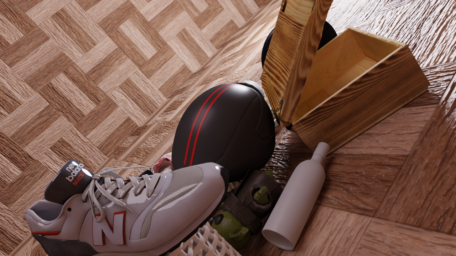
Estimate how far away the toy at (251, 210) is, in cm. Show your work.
Endpoints: (272, 172), (216, 231)
True span ≈ 13.9 cm
Span in pixels = √((272 - 216)² + (231 - 172)²) = 81 px
Focal length ≈ 330 px
Depth = focal length × true span / span in pixels = 330 × 13.9 / 81 = 56.6 cm
